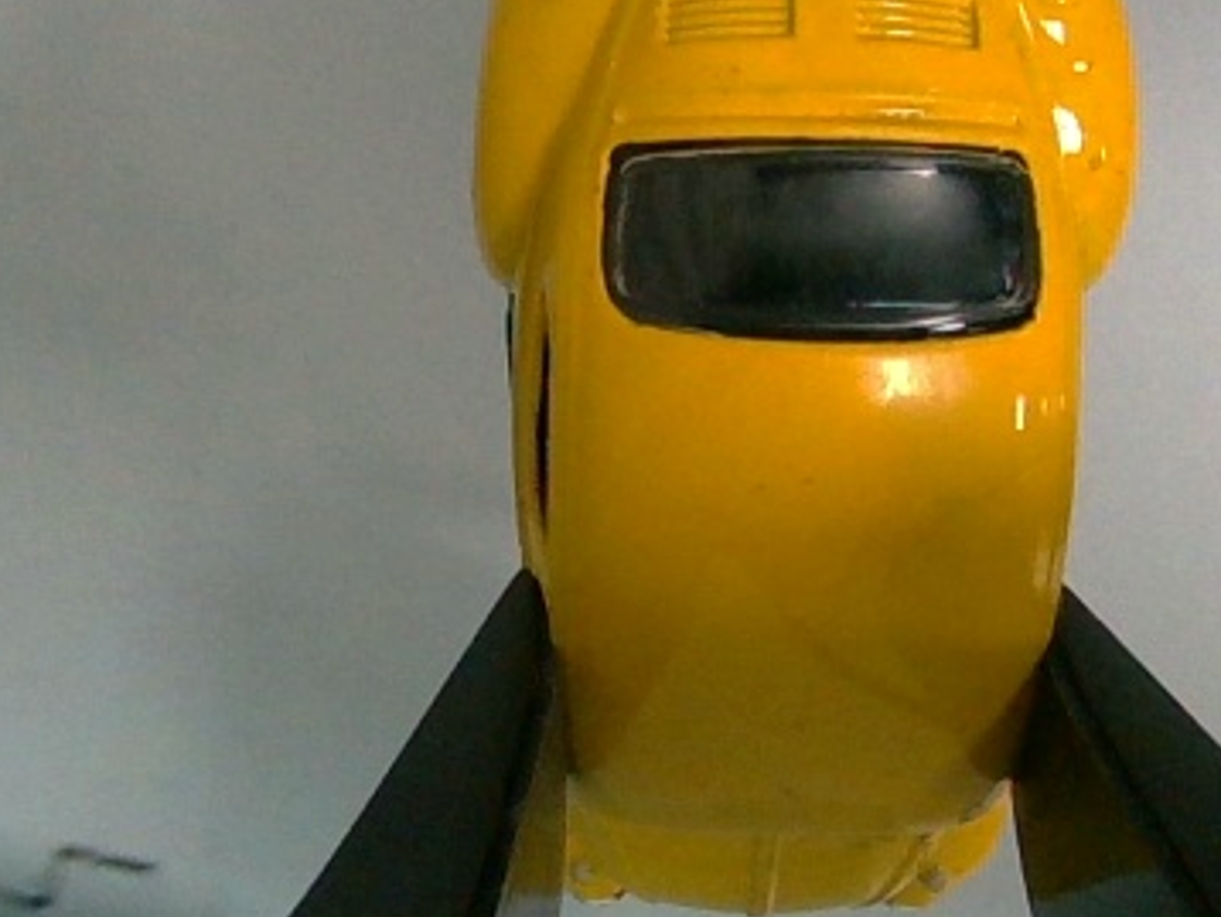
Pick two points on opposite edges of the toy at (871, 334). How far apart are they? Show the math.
Real size ≈ 3.6 cm
Edge pixels: (513, 358), (1078, 321)
Apparent size = √((1078 − 513)² + (358 − 321)²) = 566 px
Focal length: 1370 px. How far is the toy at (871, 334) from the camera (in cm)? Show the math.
Depth = focal length × real size / apparent size = 1370 × 3.6 / 566 = 8.7 cm
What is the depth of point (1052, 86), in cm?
8.8
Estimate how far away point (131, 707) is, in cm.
24.0
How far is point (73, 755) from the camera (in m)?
0.244
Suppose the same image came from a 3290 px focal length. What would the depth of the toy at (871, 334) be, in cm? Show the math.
Depth = focal length × real size / apparent size = 3290 × 3.6 / 566 = 20.9 cm
